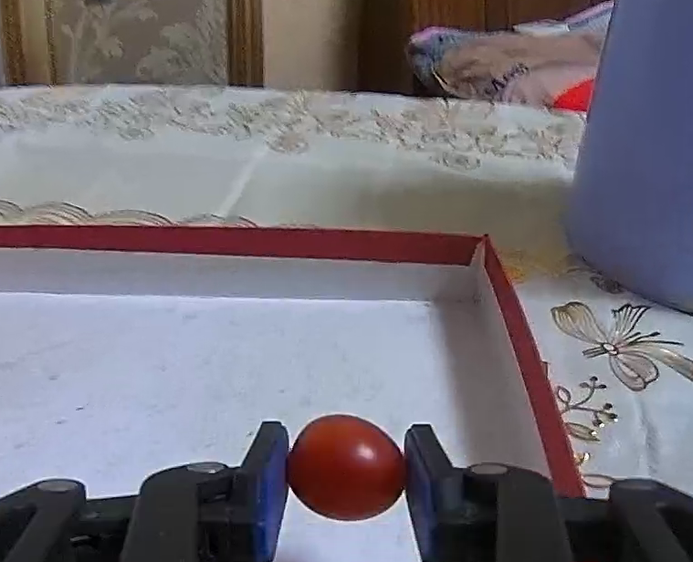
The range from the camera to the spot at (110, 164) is 447 mm.
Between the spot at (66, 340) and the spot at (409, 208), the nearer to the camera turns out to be the spot at (66, 340).
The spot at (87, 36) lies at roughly 887 mm from the camera.
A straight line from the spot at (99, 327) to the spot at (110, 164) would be 197 mm long.
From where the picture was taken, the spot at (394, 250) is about 300 mm away.
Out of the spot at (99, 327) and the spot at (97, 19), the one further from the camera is the spot at (97, 19).
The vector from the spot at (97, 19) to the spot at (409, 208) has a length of 712 mm.
